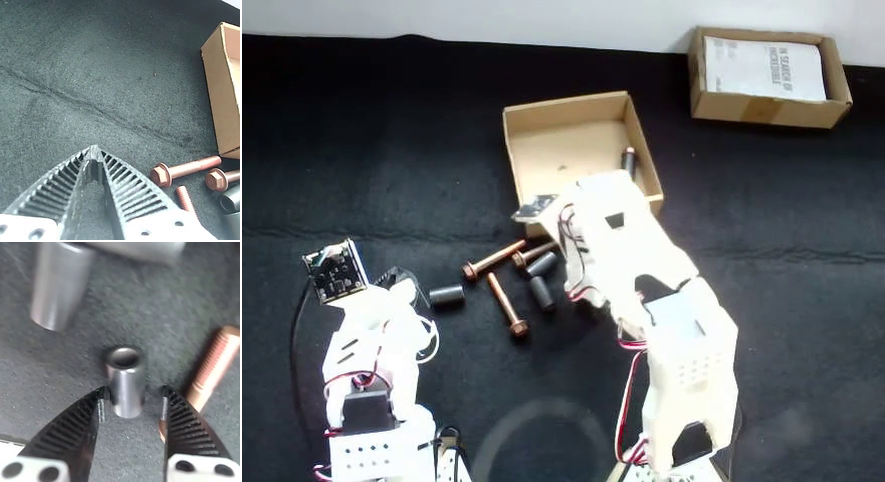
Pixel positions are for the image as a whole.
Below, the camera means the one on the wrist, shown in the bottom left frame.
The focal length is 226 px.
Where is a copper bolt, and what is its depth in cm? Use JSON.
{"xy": [214, 367], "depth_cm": 10.8}
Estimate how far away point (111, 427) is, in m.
0.167
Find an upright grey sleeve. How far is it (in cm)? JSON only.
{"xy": [125, 379], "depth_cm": 11.4}
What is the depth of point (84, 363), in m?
0.130
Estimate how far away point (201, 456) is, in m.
0.084
